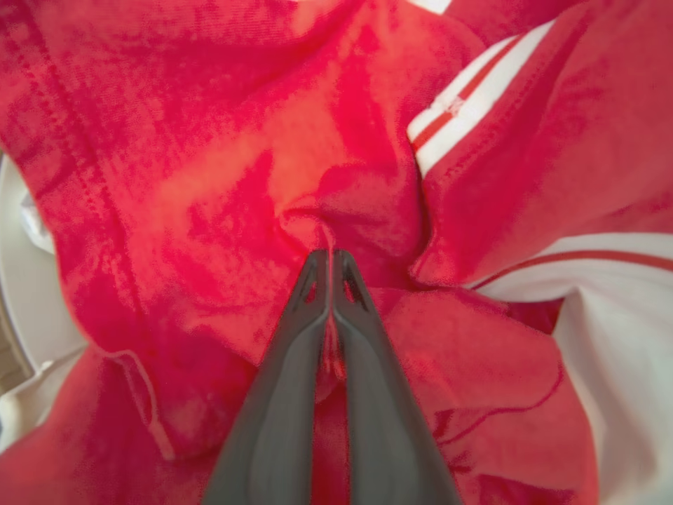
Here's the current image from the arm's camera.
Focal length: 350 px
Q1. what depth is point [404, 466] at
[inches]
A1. 2.1

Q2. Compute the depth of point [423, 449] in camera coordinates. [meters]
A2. 0.055

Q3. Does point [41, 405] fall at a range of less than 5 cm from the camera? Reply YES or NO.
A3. NO

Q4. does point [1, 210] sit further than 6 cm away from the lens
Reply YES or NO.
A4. YES

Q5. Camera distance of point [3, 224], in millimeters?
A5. 87

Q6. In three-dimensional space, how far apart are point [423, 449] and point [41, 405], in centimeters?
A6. 9.7

